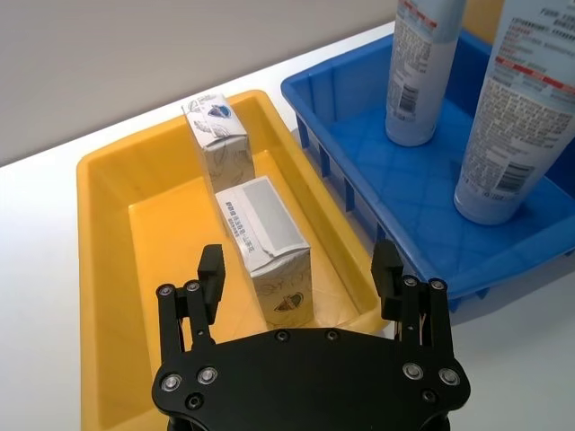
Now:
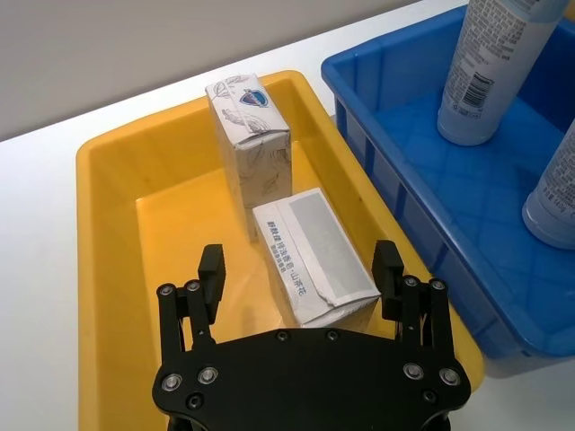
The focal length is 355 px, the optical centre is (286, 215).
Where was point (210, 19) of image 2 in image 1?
[190, 51]
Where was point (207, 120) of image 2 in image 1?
[186, 135]
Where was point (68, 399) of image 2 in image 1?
[72, 373]
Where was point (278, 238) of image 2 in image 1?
[234, 213]
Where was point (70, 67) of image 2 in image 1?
[69, 97]
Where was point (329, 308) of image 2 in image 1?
[270, 258]
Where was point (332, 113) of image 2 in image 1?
[295, 126]
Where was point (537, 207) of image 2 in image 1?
[461, 191]
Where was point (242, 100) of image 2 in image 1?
[210, 113]
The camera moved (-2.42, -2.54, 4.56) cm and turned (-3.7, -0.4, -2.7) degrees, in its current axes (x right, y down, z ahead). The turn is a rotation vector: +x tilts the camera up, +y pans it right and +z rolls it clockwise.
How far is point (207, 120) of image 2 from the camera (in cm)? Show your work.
In image 1: (186, 135)
Lens distortion: small
Without the rotation = (186, 135) rotated by (3.7, 0.4, 2.7) degrees = (191, 106)
Disparity in x = 191 - 207 = -16 px
Pixels from centre = 191 - 286 = -95 px
Depth = (focal length * move right - pixels from centre * move ahead) / disparity = (355 * (-2.42) - (-95) * 4.56) / (-16) = (-859.1 - (-433.2)) / (-16) = -425.9 / (-16) = 26.6 cm
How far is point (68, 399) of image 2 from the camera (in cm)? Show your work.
In image 1: (72, 373)
Lens distortion: small
Without the rotation = (72, 373) rotated by (3.7, 0.4, 2.7) degrees = (74, 336)
Disparity in y = 336 - 399 = -63 px
Pixels from centre = 336 - 215 = 121 px
Depth = (focal length * move down - pixels from centre * move ahead) / disparity = (355 * (-2.54) - 121 * 4.56) / (-63) = (-901.7 - 551.76) / (-63) = -1453.46 / (-63) = 23.1 cm
